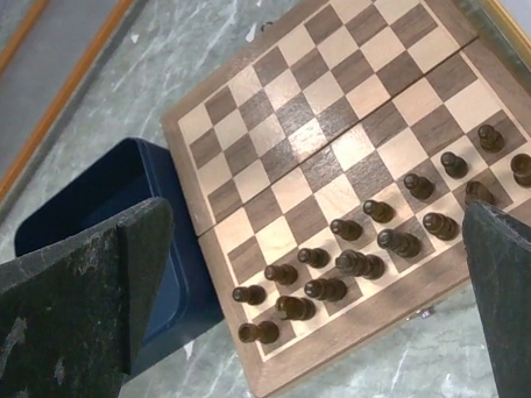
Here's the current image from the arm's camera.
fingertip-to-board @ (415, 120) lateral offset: right 6 cm
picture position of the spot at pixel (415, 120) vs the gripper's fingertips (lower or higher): higher
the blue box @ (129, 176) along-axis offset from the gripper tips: 23 cm
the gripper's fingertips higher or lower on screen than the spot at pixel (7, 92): lower
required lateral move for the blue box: left
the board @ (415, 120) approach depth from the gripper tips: 18 cm
